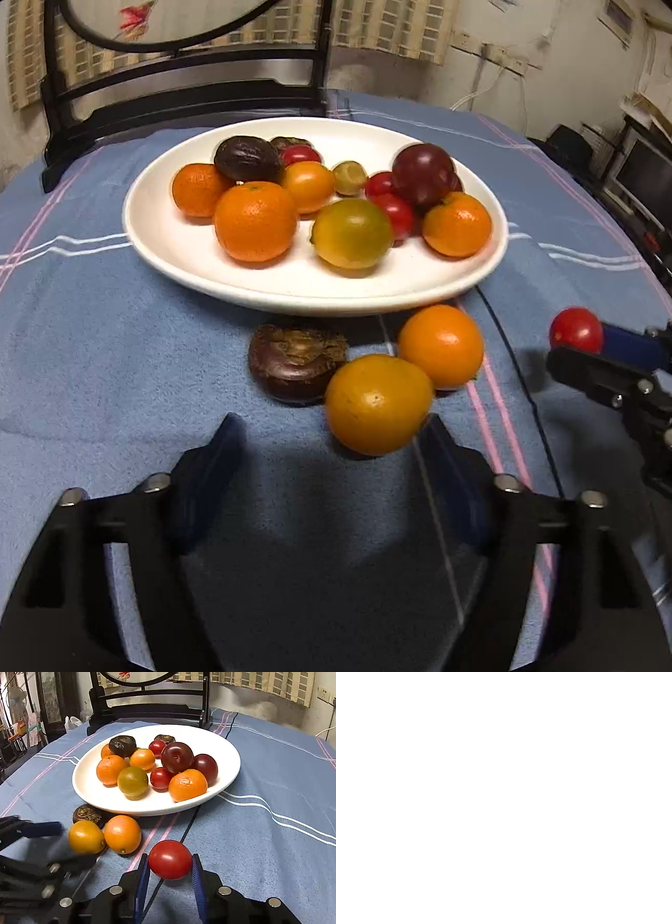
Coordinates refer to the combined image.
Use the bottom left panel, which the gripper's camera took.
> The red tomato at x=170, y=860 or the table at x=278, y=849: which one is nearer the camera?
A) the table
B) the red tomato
B
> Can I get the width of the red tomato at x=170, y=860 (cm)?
3 cm
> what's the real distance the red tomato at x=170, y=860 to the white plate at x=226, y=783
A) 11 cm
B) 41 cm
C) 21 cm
A
